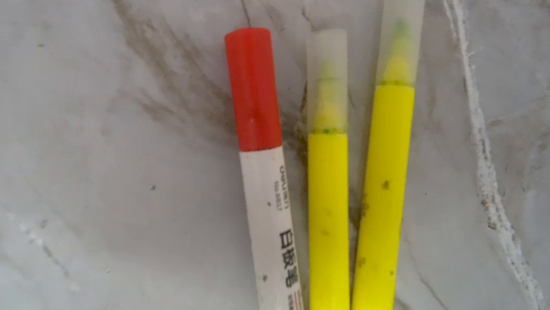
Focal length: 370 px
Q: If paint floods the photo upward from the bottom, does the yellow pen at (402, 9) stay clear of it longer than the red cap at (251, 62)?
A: yes
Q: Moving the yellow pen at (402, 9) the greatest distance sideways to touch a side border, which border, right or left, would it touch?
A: left
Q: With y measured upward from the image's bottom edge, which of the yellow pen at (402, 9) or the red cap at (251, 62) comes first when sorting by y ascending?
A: the red cap
